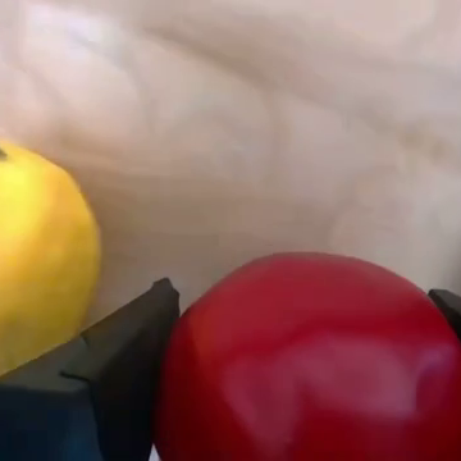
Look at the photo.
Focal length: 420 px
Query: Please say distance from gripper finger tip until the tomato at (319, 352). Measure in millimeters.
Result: 44 millimeters
